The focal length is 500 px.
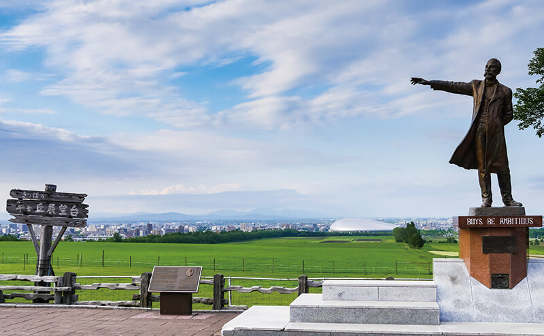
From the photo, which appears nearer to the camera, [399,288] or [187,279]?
[399,288]

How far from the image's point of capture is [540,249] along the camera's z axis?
189 ft

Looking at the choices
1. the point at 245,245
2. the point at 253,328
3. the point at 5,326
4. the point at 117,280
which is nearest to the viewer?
the point at 253,328

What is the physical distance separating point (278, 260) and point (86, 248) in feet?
82.5

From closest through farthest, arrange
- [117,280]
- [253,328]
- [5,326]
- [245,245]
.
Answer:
[253,328], [5,326], [117,280], [245,245]

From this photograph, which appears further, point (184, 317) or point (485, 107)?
point (184, 317)

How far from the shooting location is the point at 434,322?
9.05m

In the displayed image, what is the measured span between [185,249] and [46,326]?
5650 centimetres

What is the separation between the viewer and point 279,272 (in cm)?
4178

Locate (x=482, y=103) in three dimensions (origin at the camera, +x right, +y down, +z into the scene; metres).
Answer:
(4.33, -1.34, 10.35)

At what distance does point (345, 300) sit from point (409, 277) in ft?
93.5

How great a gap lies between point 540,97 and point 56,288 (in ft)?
73.0

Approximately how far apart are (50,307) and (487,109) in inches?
481

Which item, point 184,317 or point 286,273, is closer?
point 184,317

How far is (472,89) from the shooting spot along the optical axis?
10.6 meters

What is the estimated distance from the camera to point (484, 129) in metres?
10.3

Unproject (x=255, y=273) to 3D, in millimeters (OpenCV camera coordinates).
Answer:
(-1335, 8416, 40312)

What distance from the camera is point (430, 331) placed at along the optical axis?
855 cm

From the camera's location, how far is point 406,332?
8.53 m

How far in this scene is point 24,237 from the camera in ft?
239

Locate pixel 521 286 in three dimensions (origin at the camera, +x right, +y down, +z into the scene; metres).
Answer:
(4.75, 2.24, 9.56)

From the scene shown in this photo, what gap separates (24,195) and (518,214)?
13.6 metres

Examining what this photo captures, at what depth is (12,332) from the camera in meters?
10.7
